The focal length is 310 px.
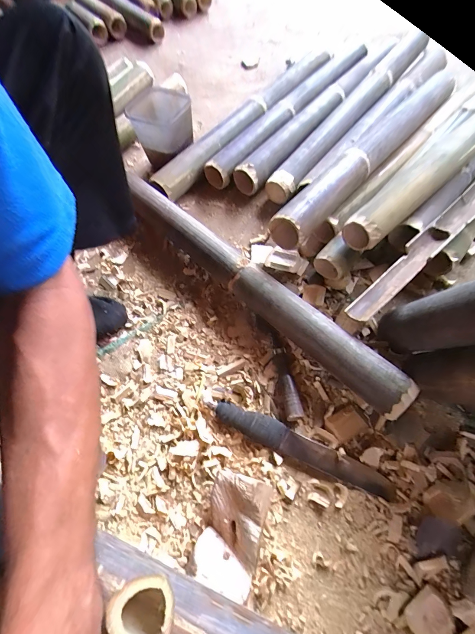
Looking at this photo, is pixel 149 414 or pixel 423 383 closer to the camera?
pixel 423 383

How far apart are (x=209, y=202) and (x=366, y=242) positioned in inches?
14.01

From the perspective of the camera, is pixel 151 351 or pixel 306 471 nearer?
pixel 306 471

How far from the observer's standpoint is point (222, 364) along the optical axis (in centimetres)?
50.3

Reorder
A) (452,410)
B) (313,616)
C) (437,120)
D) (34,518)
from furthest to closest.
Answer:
(437,120)
(452,410)
(313,616)
(34,518)

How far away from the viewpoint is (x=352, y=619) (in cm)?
35.3

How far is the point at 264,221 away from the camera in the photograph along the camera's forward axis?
2.138 feet

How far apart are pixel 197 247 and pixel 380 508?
468 mm

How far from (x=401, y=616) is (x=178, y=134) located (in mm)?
877

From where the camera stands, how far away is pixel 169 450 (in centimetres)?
43.9

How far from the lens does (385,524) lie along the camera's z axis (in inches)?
15.25

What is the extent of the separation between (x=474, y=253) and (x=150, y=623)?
72.9 centimetres

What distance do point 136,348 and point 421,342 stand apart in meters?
0.43

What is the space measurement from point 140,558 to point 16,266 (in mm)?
313

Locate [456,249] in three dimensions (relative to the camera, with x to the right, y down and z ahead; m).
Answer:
(0.352, -0.108, 0.497)

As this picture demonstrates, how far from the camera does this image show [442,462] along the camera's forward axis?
40.6 cm

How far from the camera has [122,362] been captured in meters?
0.51

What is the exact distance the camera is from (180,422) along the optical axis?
459mm

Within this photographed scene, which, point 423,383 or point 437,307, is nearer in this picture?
point 437,307

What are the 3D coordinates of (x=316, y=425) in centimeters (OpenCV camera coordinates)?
(11.4, 15.7, 44.9)

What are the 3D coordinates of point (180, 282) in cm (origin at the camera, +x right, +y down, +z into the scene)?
(-10.7, -6.6, 58.6)

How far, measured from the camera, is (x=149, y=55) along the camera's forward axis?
0.98 m

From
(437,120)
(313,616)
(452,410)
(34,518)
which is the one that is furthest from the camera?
(437,120)
